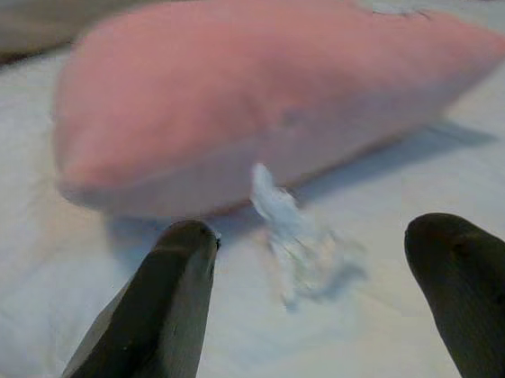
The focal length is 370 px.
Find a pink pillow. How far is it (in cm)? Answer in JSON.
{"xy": [181, 94], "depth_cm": 22.6}
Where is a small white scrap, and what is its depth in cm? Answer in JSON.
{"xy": [313, 256], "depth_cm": 28.0}
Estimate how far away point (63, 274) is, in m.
0.282
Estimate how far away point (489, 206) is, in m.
0.328
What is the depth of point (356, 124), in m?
0.292
